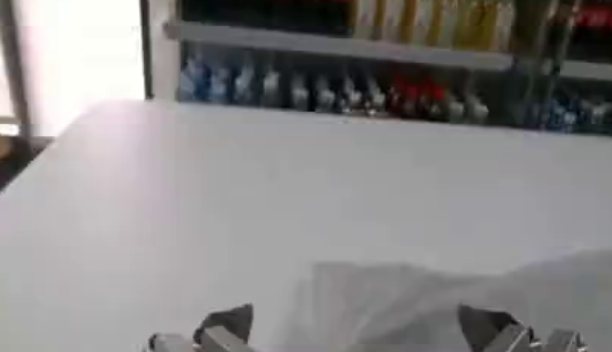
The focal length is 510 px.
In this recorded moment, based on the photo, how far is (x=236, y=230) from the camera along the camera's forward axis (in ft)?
1.179

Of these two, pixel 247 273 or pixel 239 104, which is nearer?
pixel 247 273

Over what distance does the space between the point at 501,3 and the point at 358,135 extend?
943mm

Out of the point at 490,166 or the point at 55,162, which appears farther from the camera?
the point at 490,166

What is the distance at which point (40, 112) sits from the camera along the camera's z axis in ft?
6.467

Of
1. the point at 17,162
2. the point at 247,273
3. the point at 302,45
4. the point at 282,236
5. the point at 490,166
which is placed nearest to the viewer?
the point at 247,273

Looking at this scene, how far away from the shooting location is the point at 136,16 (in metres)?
1.829

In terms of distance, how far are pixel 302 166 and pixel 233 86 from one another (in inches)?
37.33

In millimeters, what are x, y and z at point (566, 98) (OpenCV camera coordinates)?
(794, -235, 1502)

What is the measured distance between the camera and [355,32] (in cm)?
128.1

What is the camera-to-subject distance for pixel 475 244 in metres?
0.370

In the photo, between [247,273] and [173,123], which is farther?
[173,123]

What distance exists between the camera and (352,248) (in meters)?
0.350

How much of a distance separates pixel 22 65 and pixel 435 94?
4.876 feet

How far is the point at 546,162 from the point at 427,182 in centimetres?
16.2

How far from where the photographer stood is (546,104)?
1273 mm

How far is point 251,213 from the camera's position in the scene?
0.380 metres

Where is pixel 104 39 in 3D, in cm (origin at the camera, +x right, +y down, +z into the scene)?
(-72.1, -49.1, 185.8)

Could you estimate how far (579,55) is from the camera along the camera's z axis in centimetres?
132.2

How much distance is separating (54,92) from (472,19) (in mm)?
1521

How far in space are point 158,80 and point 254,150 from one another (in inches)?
33.96

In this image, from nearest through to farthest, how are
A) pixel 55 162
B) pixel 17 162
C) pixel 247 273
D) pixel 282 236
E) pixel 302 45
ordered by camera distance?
pixel 247 273 < pixel 282 236 < pixel 55 162 < pixel 302 45 < pixel 17 162

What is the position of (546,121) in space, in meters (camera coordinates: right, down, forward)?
(0.700, -0.158, 1.436)
